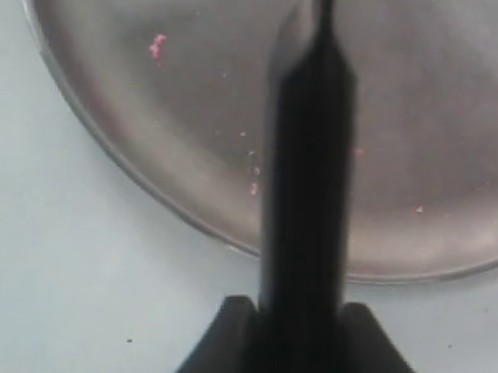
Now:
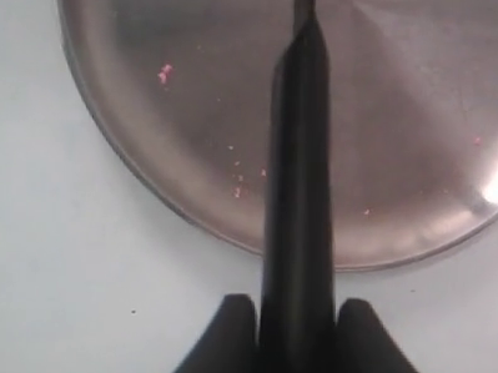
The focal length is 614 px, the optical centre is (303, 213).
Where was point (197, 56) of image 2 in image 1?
[196, 24]
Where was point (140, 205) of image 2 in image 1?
[133, 210]
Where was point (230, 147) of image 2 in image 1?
[241, 133]
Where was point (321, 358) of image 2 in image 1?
on the gripper
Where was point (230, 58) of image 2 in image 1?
[237, 23]
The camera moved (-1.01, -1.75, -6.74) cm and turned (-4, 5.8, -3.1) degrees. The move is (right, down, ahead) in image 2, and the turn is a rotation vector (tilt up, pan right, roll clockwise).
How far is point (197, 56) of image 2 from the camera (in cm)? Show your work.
Match in image 1: (196, 24)
Lens distortion: small
Without the rotation = (196, 24) rotated by (4, -5.8, 3.1) degrees = (139, -37)
Parallax in y = -37 - 56 = -93 px
Pixels from centre = -37 - 213 = -250 px
Depth = (focal length * move down - pixels from centre * move ahead) / parallax = (614 * (-1.75) - (-250) * (-6.74)) / (-93) = (-1074.5 - 1685) / (-93) = -2759.5 / (-93) = 29.7 cm
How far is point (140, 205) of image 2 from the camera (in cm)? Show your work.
Match in image 1: (133, 210)
Lens distortion: small
Without the rotation = (133, 210) rotated by (4, -5.8, 3.1) degrees = (65, 155)
Parallax in x = 65 - 140 = -75 px
Pixels from centre = 65 - 303 = -238 px
Depth = (focal length * move right - pixels from centre * move ahead) / parallax = (614 * (-1.01) - (-238) * (-6.74)) / (-75) = (-620.14 - 1604.12) / (-75) = -2224.26 / (-75) = 29.7 cm
